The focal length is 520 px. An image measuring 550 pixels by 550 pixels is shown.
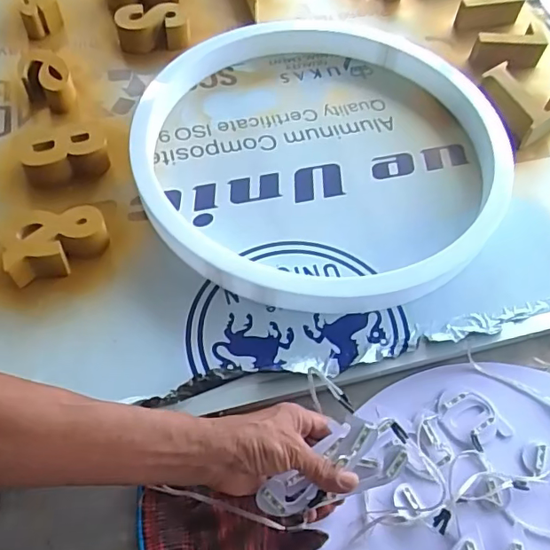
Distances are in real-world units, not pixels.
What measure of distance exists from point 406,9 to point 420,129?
318 millimetres

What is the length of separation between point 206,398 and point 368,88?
1.814ft

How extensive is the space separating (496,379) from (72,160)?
22.75 inches

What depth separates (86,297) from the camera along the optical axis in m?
0.64

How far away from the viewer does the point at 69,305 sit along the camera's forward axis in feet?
2.07

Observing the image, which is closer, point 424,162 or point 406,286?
point 406,286

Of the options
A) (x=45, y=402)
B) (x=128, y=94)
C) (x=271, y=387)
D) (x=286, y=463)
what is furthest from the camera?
(x=128, y=94)

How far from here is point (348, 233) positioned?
0.66m

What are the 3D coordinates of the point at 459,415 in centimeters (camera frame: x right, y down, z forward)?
(19.9, 15.2, 56.2)

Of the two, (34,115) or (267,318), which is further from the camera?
(34,115)

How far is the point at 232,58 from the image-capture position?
82.0 cm

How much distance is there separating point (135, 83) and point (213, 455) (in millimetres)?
601

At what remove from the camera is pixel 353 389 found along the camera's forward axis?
0.58m

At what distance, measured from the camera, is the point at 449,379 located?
23.10 inches

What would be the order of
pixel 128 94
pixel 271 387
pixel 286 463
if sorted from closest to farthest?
pixel 286 463 < pixel 271 387 < pixel 128 94

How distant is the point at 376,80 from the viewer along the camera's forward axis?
837mm

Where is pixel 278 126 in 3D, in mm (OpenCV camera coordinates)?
(6, -219, 766)

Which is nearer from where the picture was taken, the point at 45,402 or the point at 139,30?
the point at 45,402

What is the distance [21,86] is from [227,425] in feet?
1.96

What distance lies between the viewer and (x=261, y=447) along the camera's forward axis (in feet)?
1.37

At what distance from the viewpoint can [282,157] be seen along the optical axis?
2.406 feet

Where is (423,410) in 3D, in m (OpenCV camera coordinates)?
(0.161, 0.147, 0.564)

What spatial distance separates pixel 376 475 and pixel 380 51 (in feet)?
2.21
